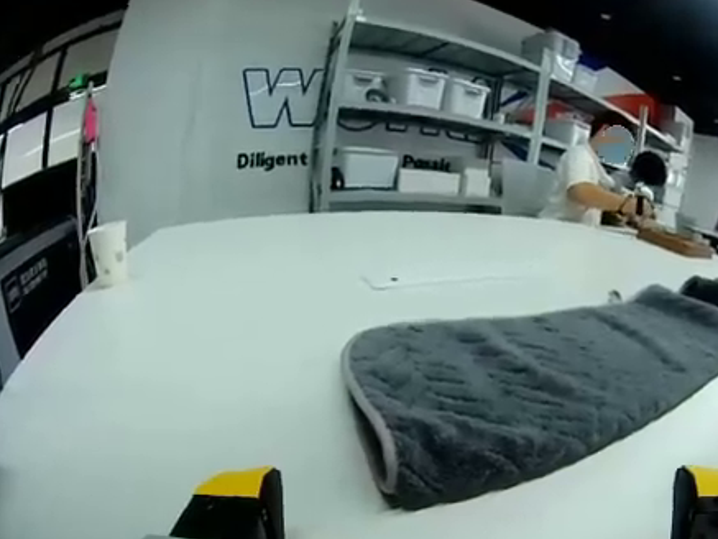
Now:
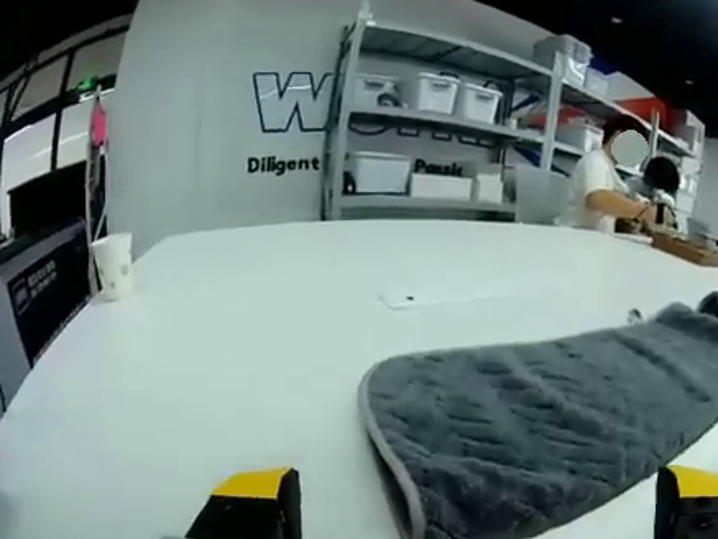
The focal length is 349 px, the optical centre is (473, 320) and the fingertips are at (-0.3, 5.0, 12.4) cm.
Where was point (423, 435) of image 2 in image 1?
[400, 393]
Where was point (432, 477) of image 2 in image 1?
[407, 424]
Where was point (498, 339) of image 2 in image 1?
[477, 314]
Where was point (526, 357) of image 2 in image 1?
[504, 329]
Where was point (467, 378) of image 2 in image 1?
[445, 346]
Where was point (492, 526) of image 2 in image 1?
[463, 472]
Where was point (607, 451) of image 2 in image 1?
[578, 410]
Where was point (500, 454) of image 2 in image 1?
[473, 410]
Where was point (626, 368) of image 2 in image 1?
[603, 341]
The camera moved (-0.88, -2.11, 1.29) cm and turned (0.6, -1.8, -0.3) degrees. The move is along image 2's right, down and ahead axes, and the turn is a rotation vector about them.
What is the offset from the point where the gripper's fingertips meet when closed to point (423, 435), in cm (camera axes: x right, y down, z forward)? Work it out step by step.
Match in image 1: (400, 393)
Lens distortion: too large to triangulate
Estimated depth ~ 19.7 cm
Right of the camera ~ -3.0 cm
Down from the camera ~ 6.8 cm
Offset = (right, down, depth) - fingertips = (-3.0, 6.8, 19.7) - (-0.3, 5.0, 12.4) = (-2.7, 1.8, 7.3) cm
Would closing now pinch that exact spot? no
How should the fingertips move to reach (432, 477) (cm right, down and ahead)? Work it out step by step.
Match in image 1: (407, 424)
Lens distortion: too large to triangulate
Estimated depth ~ 15.4 cm
Right of the camera ~ -2.0 cm
Down from the camera ~ 7.5 cm
Offset = (right, down, depth) - fingertips = (-2.0, 7.5, 15.4) - (-0.3, 5.0, 12.4) = (-1.7, 2.5, 3.0) cm
Would closing now pinch that exact spot? no
